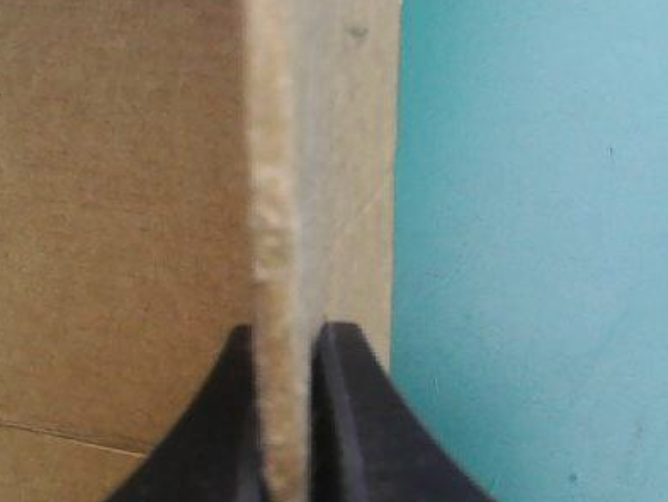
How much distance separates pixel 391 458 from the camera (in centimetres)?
8.7

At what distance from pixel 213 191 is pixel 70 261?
43 millimetres

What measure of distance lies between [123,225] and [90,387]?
46mm

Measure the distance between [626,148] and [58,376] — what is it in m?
0.347

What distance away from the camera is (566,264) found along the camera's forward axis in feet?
1.485

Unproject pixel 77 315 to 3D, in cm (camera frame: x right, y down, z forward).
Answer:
(-6.7, 1.7, 22.0)

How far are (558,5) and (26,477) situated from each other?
1.350 ft

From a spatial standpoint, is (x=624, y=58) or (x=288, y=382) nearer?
(x=288, y=382)

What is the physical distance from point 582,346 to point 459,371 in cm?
6.2

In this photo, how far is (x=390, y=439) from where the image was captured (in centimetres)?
9.0

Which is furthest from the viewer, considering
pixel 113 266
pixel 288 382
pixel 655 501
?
pixel 655 501

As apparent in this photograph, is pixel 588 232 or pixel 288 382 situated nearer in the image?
pixel 288 382

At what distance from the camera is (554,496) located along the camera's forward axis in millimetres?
418

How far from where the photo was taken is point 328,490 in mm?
94

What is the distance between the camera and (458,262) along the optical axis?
46.6 cm

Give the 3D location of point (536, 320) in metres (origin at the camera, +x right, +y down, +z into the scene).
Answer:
(0.104, 0.035, 0.447)

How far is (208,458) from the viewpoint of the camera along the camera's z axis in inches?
3.35

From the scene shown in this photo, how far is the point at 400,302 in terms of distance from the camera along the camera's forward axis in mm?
466

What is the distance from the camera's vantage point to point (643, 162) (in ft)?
1.519

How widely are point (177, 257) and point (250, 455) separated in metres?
0.131

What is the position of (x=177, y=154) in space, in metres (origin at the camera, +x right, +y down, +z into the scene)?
(-0.039, -0.024, 0.204)

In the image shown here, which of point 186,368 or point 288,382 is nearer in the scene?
point 288,382

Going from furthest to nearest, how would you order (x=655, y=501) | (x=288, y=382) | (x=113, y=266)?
(x=655, y=501) → (x=113, y=266) → (x=288, y=382)
